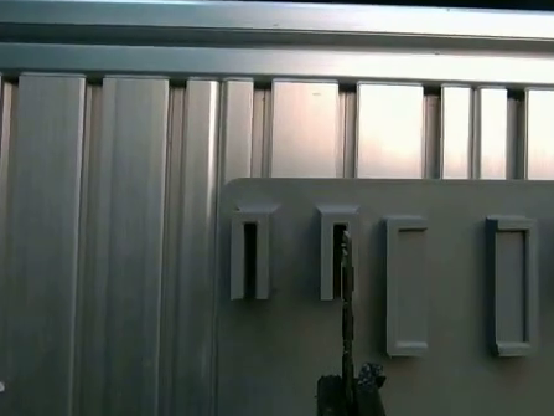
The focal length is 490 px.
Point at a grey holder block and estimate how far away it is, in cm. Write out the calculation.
Pixel: (512, 246)
Opposite edges: (511, 216), (513, 355)
Size in pixels = √((513 − 511)² + (355 − 216)²) = 139 px
Physical size ≈ 5.9 cm
Distance = focal length × physical size / size in pixels = 490 × 5.9 / 139 = 20.8 cm
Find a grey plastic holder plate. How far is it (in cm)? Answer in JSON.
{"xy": [479, 325], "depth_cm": 22.0}
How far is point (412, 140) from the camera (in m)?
0.229
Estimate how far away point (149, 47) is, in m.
0.229
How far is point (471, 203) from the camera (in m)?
0.221
